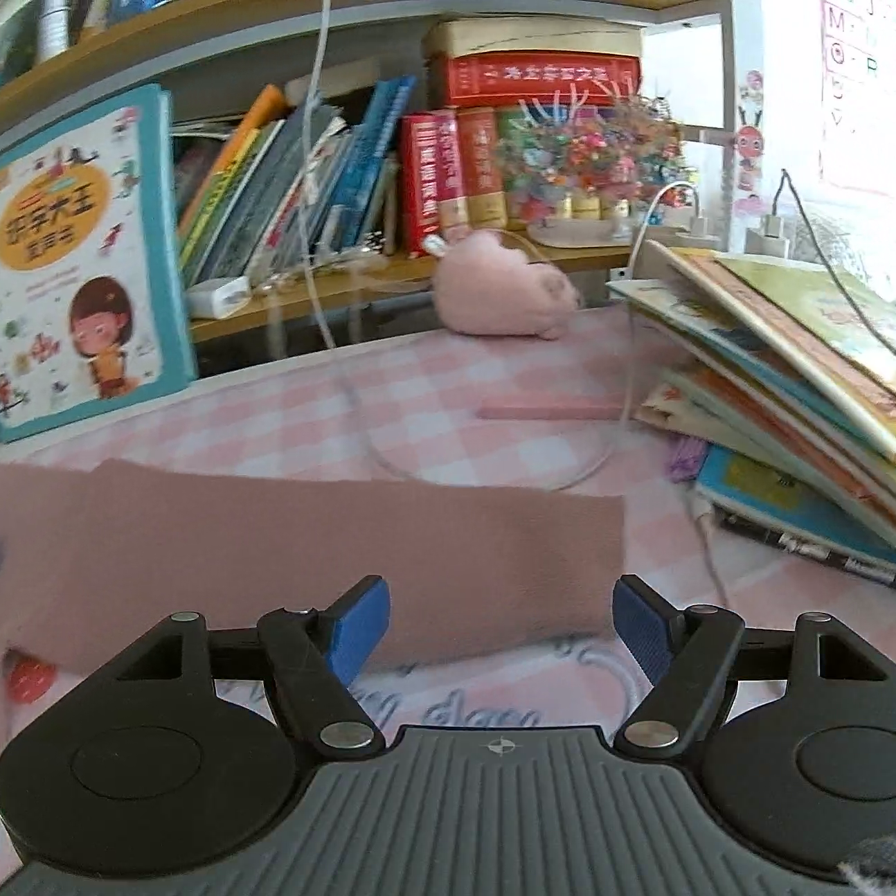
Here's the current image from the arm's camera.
> Distance from the pink sleeve at (322, 548) to the pink plush toy at (502, 291)? In mm, please. A rough figure will do. Leave out the unit.
235
> How much jaw opening does the pink plush toy require? In mm, please. A rough figure will do. Leave out the unit.
73
> Out of the pink sleeve and the pink plush toy, which one is the farther away?
pink plush toy
> Work out how long the pink plush toy is. In mm, please. A rough figure will do. Leave out the unit.
111
